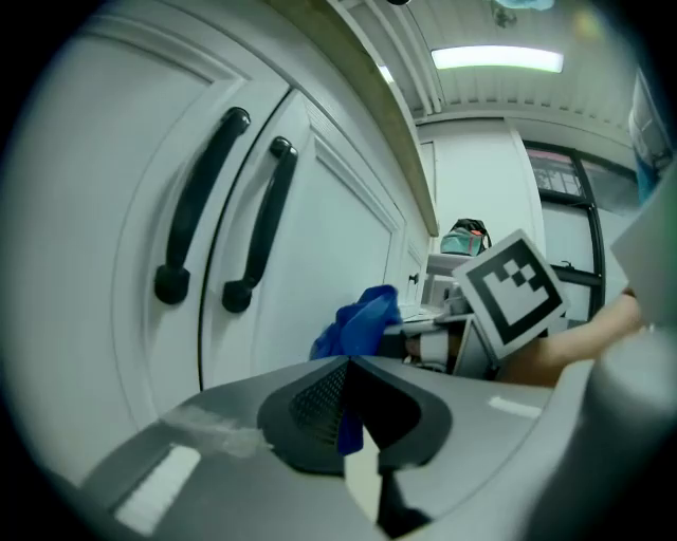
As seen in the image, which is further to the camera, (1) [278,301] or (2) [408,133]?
(2) [408,133]

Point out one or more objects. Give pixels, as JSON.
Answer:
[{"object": "cloth", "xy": [348, 424]}]

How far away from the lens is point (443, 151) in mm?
1381

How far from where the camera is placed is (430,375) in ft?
0.232

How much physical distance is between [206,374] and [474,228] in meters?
1.305

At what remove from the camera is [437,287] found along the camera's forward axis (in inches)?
45.61

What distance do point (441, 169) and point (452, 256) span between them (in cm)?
133.1

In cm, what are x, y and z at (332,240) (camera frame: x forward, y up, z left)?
(15.8, 3.6, 1.1)

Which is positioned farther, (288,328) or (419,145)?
(419,145)

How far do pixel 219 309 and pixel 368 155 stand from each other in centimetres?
23.3

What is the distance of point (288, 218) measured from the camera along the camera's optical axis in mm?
111

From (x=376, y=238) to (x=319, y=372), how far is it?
0.643 feet

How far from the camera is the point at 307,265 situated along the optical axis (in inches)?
5.35

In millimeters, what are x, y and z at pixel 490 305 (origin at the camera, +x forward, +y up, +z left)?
(80, -19, -93)

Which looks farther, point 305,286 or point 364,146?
point 364,146

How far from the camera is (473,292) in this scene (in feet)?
0.288

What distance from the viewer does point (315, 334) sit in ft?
0.502

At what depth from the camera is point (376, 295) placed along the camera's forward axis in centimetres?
15.6
